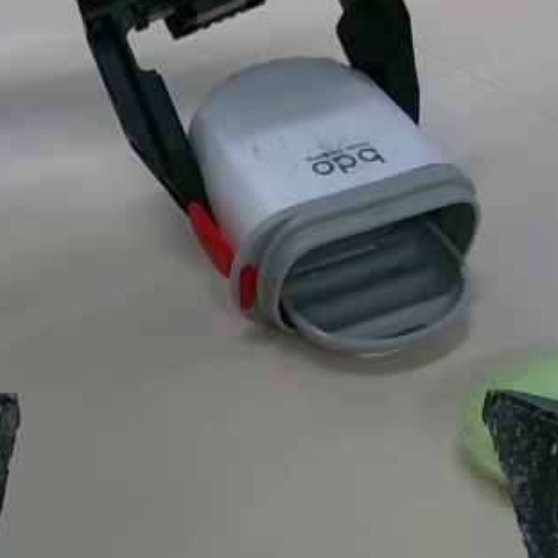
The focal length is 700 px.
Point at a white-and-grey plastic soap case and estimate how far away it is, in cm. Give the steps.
Position in the image: (348, 219)
Endpoints: (225, 235), (461, 171)
Span in the image = √((461 − 225)² + (235 − 171)²) = 245 px
Real span ≈ 6.6 cm
Distance = focal length × real span ÷ span in the image = 700 × 6.6 ÷ 245 = 18.9 cm
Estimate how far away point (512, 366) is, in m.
0.186
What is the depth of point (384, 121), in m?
0.200
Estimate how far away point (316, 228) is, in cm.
18.1
